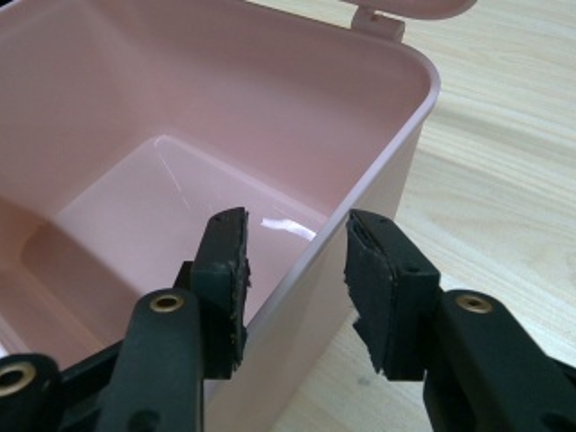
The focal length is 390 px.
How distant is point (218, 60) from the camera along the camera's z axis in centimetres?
22.1

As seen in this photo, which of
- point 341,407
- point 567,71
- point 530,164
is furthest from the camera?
point 567,71

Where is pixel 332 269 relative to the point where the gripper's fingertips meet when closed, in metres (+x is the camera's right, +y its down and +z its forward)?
(0.011, 0.010, 0.007)

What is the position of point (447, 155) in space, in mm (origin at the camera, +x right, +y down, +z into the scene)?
(112, -43, 283)

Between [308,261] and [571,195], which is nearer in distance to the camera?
[308,261]

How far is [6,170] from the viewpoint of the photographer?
225 mm

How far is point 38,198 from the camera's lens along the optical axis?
0.250 m

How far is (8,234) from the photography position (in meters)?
0.240

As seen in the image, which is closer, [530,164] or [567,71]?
[530,164]

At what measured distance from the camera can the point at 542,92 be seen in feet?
1.036

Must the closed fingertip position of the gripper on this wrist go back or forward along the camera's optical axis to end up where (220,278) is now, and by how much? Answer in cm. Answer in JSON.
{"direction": "back", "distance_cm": 4.1}

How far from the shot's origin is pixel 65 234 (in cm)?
25.7

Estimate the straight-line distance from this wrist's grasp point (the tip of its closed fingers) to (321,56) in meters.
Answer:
0.104

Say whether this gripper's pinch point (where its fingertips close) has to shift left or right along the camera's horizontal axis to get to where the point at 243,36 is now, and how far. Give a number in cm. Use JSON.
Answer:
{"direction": "left", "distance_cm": 2.4}

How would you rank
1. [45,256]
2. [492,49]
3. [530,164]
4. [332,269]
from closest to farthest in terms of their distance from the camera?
[332,269] < [45,256] < [530,164] < [492,49]

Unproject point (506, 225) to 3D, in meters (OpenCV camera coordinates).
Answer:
(0.133, 0.006, 0.247)

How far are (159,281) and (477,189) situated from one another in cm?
21.3

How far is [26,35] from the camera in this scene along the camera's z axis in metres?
0.204

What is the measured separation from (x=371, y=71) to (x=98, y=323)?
0.650 ft

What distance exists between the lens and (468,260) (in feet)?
0.770

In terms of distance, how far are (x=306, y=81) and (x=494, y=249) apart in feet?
0.486

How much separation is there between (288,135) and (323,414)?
0.149 m

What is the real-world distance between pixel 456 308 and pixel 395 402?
146 millimetres

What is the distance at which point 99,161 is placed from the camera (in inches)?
10.91

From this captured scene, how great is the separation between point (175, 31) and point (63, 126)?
0.316ft

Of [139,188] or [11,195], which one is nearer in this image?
[11,195]

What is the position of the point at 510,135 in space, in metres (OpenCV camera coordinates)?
(0.160, -0.058, 0.291)
